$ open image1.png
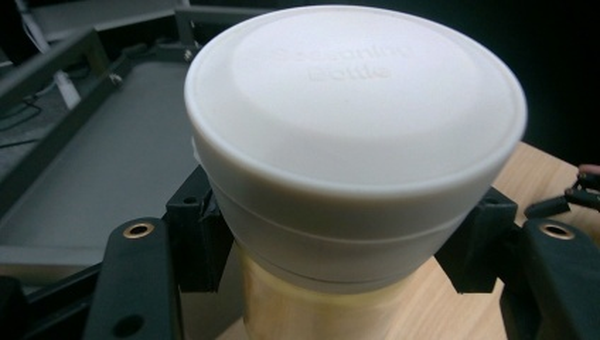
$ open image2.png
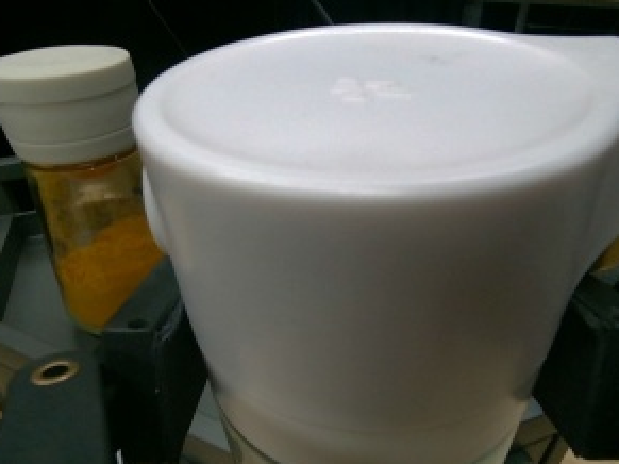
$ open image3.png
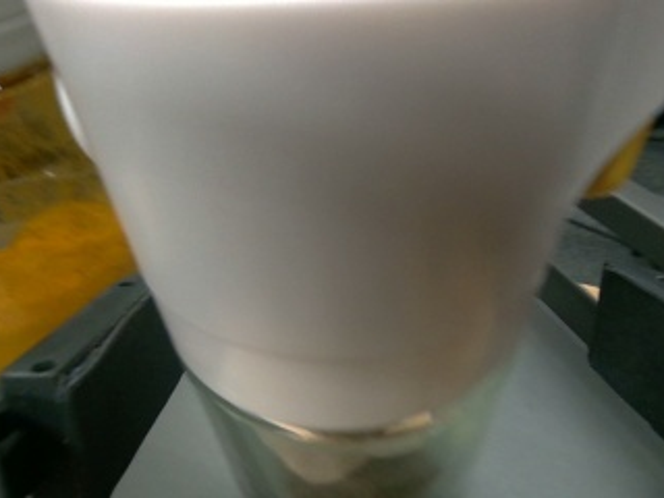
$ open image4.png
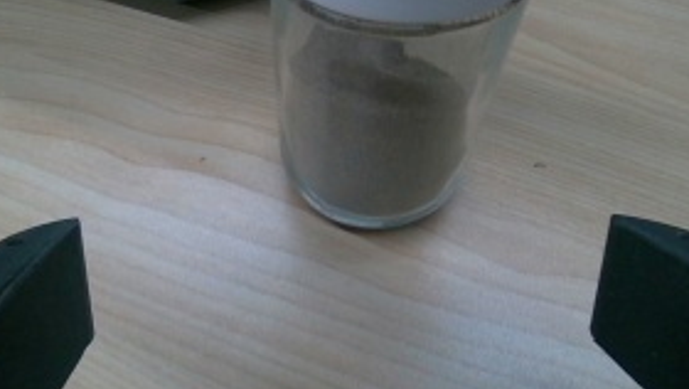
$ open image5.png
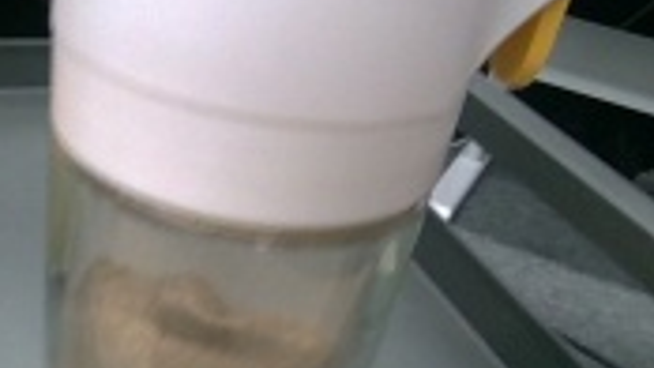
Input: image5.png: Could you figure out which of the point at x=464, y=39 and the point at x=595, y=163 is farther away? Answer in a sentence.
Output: Between the point at x=464, y=39 and the point at x=595, y=163, the greater distance from the camera belongs to the point at x=595, y=163.
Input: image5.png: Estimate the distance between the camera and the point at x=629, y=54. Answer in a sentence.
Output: The point at x=629, y=54 has a depth from the camera of 7.5 ft.
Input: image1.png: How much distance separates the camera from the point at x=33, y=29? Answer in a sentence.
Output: The image puts the point at x=33, y=29 at a depth of 5.9 ft.
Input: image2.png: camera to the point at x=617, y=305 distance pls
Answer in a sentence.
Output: The distance from the camera to the point at x=617, y=305 is 0.2 ft.
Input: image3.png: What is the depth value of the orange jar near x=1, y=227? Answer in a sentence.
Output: Judging by eye, the orange jar near x=1, y=227 is 0.4 ft from the camera.
